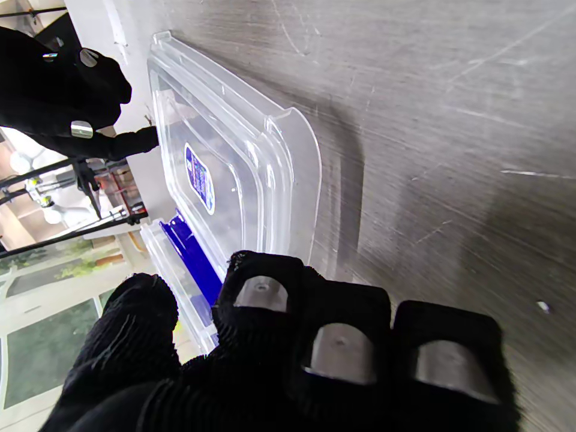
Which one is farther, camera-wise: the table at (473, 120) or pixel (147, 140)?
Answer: Pixel (147, 140)
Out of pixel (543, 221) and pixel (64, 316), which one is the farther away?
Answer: Pixel (64, 316)
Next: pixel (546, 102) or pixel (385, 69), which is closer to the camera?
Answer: Pixel (546, 102)
